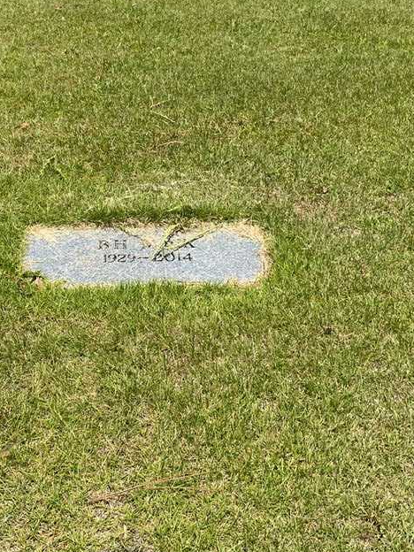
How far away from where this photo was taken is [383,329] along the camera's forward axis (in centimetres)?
361

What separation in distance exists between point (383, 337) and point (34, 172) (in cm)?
215

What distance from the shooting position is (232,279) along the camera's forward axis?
12.8ft

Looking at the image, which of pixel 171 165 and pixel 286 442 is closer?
pixel 286 442

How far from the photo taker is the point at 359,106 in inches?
228

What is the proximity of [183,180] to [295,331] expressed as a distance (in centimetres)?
143

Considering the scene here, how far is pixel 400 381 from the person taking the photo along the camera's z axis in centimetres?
334

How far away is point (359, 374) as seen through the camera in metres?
3.36

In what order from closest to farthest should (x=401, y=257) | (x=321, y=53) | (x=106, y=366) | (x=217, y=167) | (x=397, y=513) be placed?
1. (x=397, y=513)
2. (x=106, y=366)
3. (x=401, y=257)
4. (x=217, y=167)
5. (x=321, y=53)

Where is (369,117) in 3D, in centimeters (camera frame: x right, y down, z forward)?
(101, -99, 562)

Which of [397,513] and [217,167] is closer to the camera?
[397,513]

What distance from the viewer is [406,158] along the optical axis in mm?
5068

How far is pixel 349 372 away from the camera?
11.0ft

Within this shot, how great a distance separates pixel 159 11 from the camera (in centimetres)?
774

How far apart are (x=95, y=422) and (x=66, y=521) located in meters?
0.43

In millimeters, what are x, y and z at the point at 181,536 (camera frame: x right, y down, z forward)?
(-75, 740, 2692)

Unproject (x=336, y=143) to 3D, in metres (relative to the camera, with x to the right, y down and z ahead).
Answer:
(0.75, -0.77, 5.24)

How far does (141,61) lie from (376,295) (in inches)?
131

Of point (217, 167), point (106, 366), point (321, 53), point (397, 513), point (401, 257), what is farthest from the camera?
point (321, 53)

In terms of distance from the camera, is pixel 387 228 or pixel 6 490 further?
pixel 387 228

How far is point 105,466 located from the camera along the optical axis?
292cm

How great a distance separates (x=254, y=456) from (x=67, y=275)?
1316 millimetres

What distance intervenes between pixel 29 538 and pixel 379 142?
336cm
